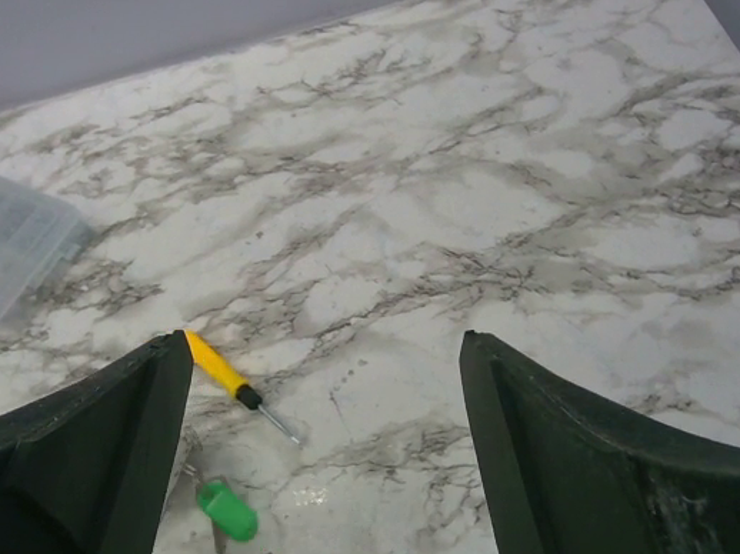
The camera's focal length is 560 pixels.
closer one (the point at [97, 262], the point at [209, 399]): the point at [209, 399]
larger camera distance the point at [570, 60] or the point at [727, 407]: the point at [570, 60]
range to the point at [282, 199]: 54.1 cm
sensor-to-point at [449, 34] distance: 60.5 cm
